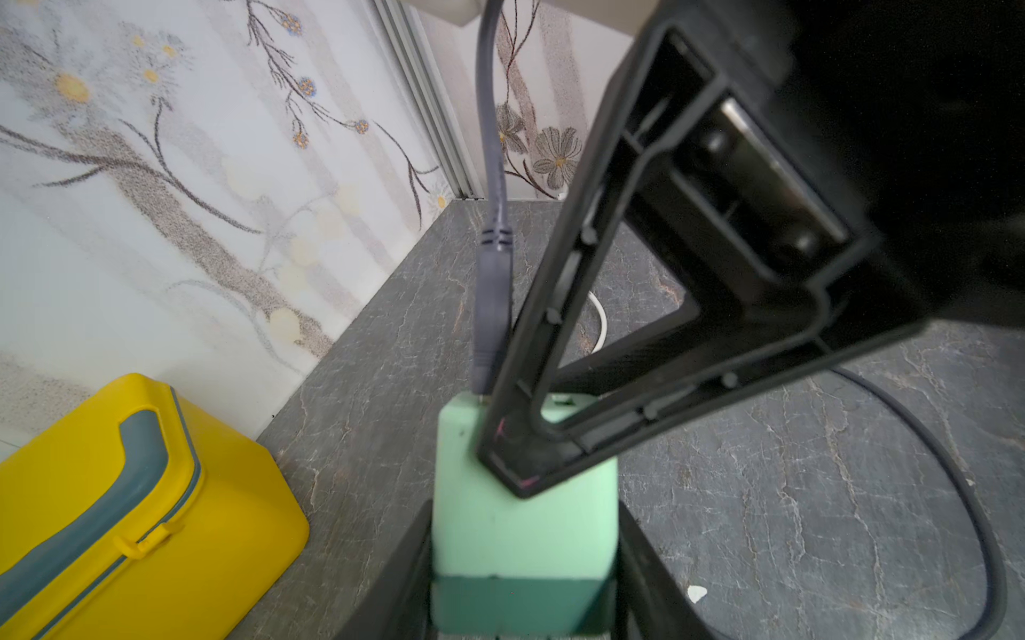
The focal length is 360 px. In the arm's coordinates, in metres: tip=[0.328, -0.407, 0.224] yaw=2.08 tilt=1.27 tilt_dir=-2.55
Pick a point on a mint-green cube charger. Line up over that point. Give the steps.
Mint-green cube charger: pixel (525, 556)
Going straight down, the gripper lands at: (521, 518)
Error right in the picture ≈ 0.006 m
Error up in the picture ≈ -0.012 m
Picture right, in the arm's axes = (cos(yaw), sin(yaw)) = (cos(2.08), sin(2.08)) = (-0.487, 0.873)
Picture up, in the arm's axes = (-sin(yaw), cos(yaw)) = (-0.873, -0.487)
Move = error right × picture right + error up × picture up = 0.006 × (-0.487, 0.873) + (-0.012) × (-0.873, -0.487) = (0.008, 0.011) m
Target = tip + move = (0.328, -0.407) + (0.008, 0.011) = (0.336, -0.396) m
Length of the move = √(0.008² + 0.011²) = 0.014 m
Lined up to begin with (within 0.02 m)? 0.014 < 0.02, so yes
